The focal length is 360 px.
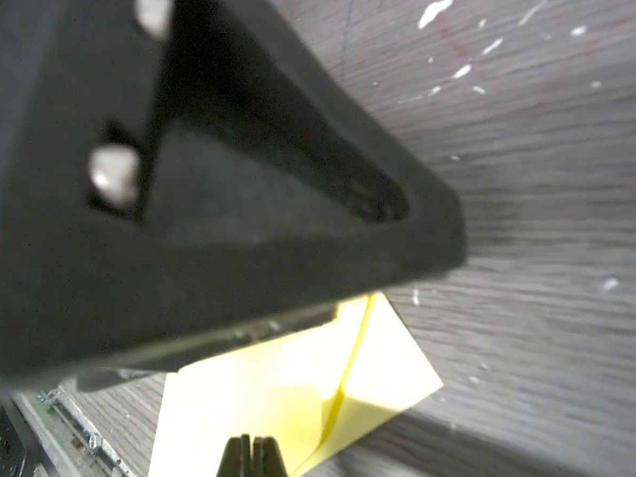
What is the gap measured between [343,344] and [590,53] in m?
0.093

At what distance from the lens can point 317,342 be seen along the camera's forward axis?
0.118 meters

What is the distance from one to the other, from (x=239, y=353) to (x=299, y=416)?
0.117 feet

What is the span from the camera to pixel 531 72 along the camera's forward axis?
0.106 m

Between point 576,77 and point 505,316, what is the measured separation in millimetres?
57

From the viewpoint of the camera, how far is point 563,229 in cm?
9.1

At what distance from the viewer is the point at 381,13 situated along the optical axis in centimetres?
14.6

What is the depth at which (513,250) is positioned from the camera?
9.5 centimetres

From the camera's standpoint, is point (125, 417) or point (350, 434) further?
point (125, 417)

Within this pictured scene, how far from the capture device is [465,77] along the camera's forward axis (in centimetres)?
11.7

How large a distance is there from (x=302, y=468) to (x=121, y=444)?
0.116m

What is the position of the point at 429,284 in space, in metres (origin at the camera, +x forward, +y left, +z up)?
(0.104, -0.029, -0.012)

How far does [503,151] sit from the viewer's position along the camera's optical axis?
0.340 feet

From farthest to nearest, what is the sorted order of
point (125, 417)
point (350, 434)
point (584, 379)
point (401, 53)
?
point (125, 417) → point (401, 53) → point (350, 434) → point (584, 379)

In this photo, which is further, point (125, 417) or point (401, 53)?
point (125, 417)

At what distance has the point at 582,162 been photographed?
0.093m

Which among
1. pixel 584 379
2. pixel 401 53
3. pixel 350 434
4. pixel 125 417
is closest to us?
pixel 584 379

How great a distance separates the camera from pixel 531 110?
10.3 cm

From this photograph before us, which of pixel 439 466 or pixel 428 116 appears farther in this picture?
pixel 428 116

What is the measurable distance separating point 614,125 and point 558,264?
0.102ft

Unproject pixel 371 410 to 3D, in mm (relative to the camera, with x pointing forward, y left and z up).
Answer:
(102, -14, -45)

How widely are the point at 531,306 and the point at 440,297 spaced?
0.020 meters

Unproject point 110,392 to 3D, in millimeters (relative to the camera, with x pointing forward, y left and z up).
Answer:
(188, 119, -82)
